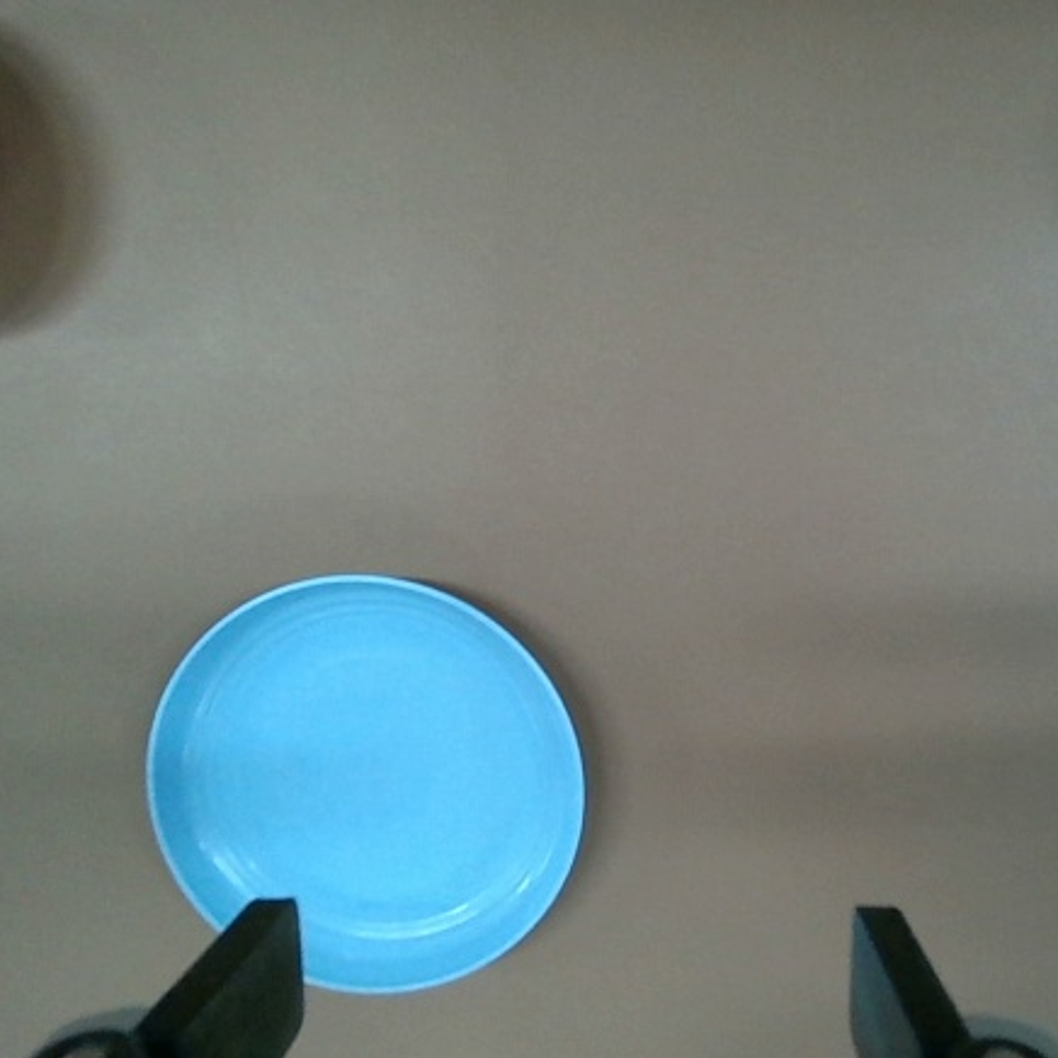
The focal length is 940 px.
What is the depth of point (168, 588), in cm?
43.4
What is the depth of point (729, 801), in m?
0.450
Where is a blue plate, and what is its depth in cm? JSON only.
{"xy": [367, 758], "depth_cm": 44.2}
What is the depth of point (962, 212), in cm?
40.7
